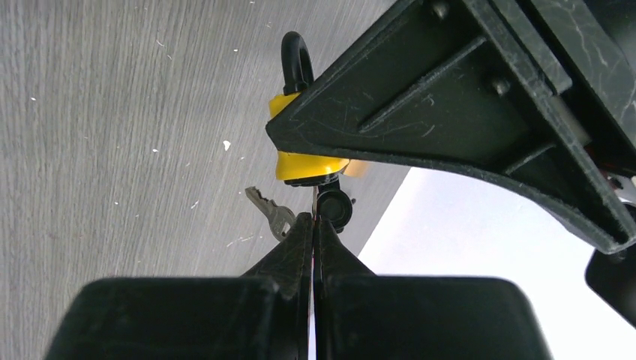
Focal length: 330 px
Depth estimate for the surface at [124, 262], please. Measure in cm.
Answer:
28.1 cm.
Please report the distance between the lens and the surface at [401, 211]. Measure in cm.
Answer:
76.9 cm.
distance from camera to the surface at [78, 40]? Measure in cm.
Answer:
17.0 cm.
